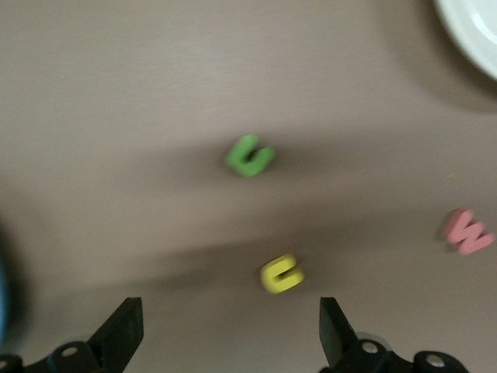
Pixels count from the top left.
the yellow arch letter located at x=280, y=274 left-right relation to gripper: right
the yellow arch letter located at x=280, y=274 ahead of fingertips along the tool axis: 2.5 inches
